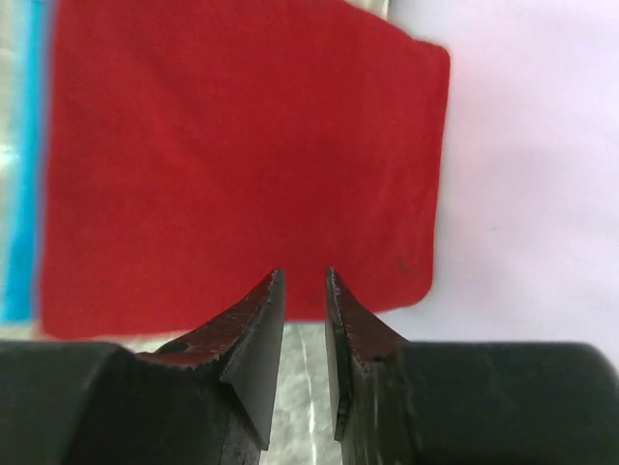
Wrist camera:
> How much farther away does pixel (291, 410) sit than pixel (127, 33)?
14 centimeters
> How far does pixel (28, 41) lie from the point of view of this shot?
21 centimeters
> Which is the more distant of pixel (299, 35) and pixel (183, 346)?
Pixel (299, 35)
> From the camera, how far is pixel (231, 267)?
25 centimeters
